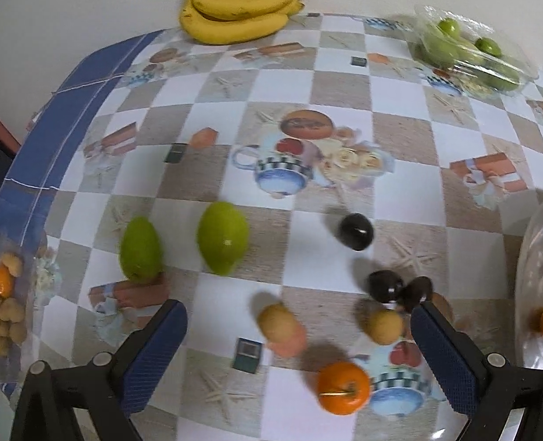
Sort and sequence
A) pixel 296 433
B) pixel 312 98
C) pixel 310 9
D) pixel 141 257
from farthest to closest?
pixel 310 9
pixel 312 98
pixel 141 257
pixel 296 433

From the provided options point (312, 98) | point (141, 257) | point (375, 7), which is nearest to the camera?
point (141, 257)

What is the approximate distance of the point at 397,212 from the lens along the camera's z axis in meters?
0.21

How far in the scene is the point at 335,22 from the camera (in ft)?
1.12

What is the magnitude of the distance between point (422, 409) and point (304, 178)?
21.6 cm

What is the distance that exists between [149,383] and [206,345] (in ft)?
0.40

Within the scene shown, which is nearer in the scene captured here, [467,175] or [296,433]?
[296,433]

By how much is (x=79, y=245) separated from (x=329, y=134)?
28.9 centimetres

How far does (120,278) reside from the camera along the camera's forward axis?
8.62 inches

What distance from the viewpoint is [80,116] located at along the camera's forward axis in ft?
1.12

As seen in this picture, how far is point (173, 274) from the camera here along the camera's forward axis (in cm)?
21.4

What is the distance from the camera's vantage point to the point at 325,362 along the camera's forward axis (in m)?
0.17

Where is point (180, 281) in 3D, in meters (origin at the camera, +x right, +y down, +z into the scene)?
(-0.076, 0.050, 0.210)

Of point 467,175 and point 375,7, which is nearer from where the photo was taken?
point 467,175

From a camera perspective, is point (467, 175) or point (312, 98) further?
point (312, 98)

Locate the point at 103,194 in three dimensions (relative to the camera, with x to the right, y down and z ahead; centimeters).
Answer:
(-19.0, -3.0, 26.1)

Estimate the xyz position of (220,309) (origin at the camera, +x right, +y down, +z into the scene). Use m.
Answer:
(-0.040, 0.068, 0.197)

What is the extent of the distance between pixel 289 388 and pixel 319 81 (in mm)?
304

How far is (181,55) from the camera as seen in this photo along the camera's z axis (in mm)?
350

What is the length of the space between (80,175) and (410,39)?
1.674 feet

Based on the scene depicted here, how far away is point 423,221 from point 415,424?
168mm

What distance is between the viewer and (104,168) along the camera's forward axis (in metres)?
0.28

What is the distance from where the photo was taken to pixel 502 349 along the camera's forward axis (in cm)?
14.4
